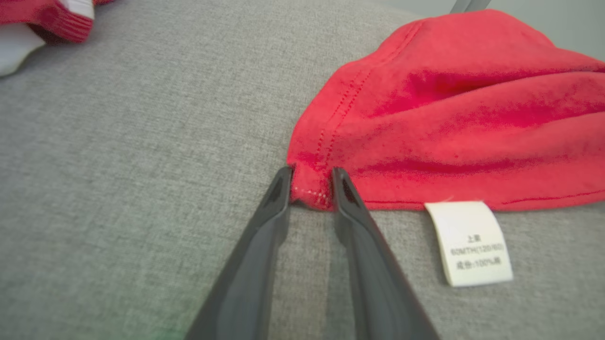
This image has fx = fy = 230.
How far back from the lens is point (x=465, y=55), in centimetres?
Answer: 13.4
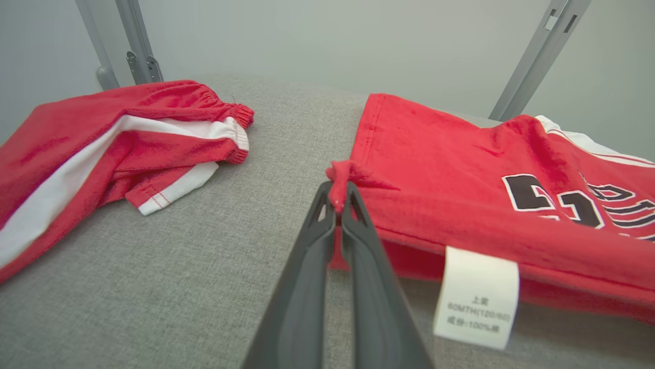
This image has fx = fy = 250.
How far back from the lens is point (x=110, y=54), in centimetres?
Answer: 63.7
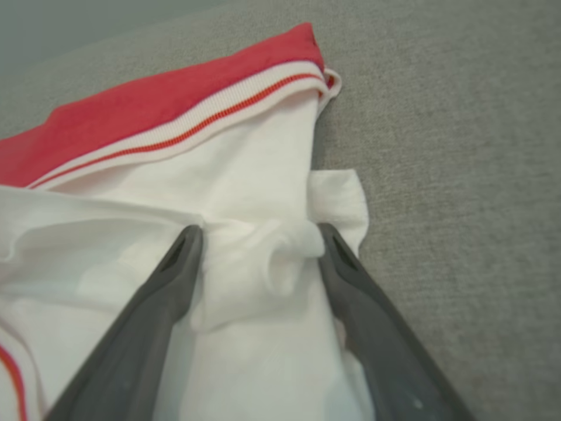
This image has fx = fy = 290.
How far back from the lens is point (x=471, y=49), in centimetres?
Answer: 12.7
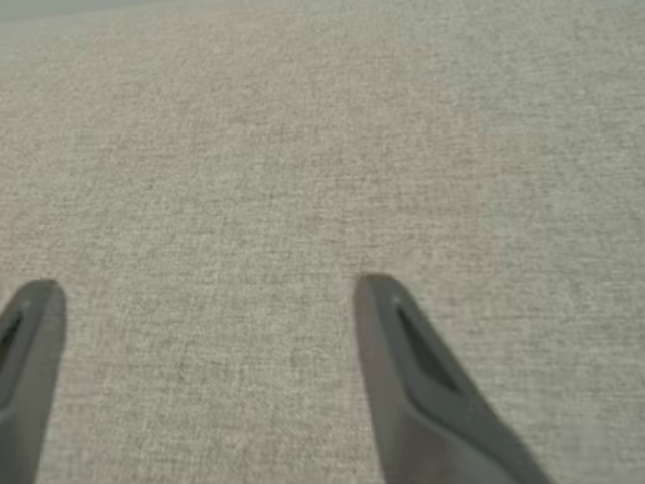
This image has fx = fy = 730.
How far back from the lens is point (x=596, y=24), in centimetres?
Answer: 28.2
